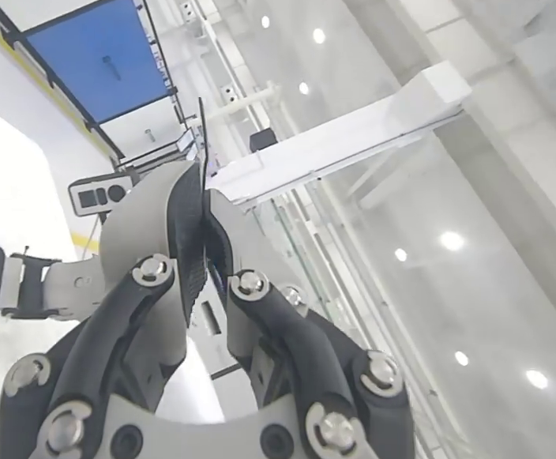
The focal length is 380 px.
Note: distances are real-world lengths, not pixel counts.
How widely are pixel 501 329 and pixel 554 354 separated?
0.45m

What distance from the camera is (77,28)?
211.8 centimetres

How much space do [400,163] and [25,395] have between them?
4806mm

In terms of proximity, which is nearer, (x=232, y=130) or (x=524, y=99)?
(x=524, y=99)

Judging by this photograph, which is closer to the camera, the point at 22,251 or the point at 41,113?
the point at 22,251

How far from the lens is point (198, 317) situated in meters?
1.20

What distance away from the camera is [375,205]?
519.3 centimetres

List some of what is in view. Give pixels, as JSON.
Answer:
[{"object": "thin black plastic zip tie", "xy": [202, 136]}]

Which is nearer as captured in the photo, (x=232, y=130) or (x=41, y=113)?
(x=41, y=113)

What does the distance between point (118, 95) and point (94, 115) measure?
31.9 centimetres

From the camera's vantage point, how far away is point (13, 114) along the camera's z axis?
1762 millimetres

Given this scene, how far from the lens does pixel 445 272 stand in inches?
176.13

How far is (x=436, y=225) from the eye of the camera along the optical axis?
14.369 ft

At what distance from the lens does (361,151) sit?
11.418ft

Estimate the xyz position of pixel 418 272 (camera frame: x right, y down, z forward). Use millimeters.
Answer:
(1643, 490, 4865)

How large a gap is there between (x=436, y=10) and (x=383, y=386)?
12.911 ft

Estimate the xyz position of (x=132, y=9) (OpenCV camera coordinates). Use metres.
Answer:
(-1.027, -1.581, 2.227)

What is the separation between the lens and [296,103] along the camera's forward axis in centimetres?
521.3
